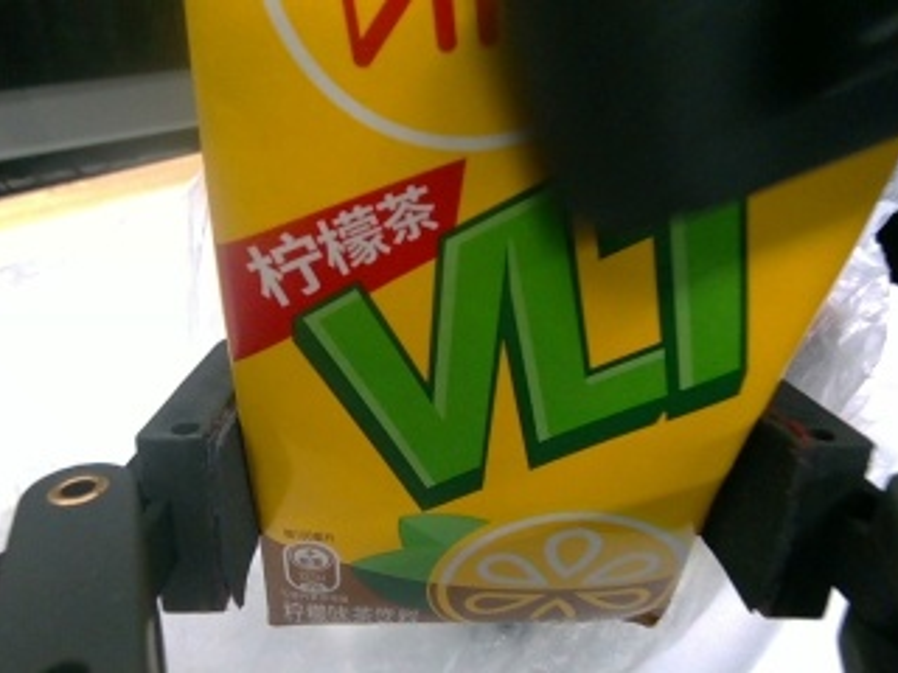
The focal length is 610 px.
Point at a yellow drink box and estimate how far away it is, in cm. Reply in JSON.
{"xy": [506, 371], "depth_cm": 6.6}
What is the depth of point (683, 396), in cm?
6.8
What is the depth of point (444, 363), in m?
0.065
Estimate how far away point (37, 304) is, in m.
0.150
